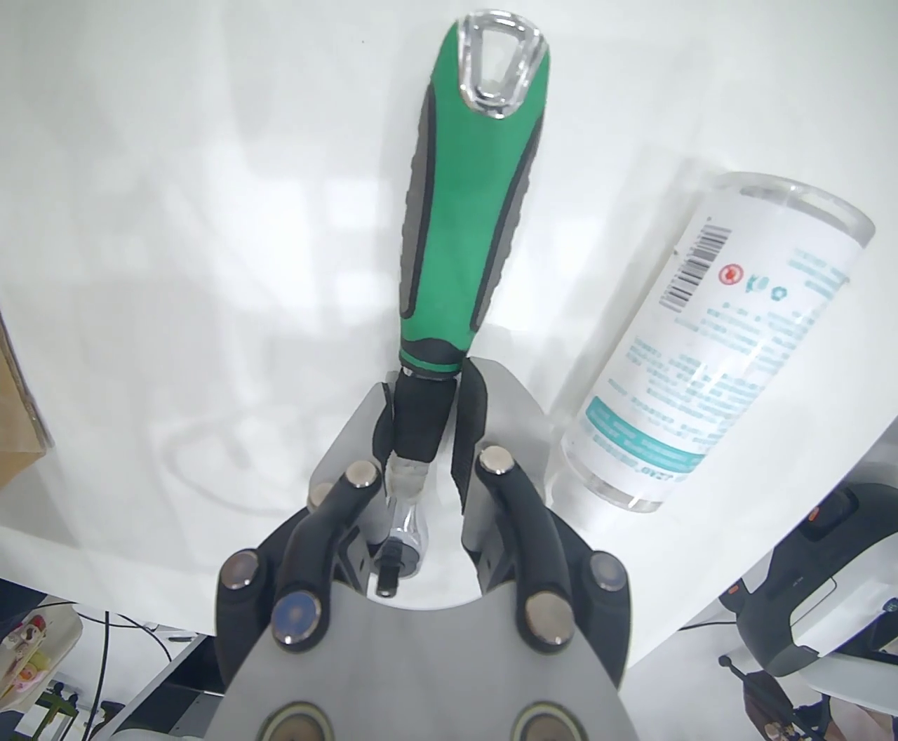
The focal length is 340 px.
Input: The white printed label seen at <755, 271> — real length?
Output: Roughly 8.5 centimeters at its longest.
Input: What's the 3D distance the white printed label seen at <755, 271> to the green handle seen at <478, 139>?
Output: That's roughly 7.0 centimeters.
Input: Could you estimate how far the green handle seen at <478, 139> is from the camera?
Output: I'd estimate 7.2 centimeters.
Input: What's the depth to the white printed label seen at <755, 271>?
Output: I'd say 7.5 centimeters.
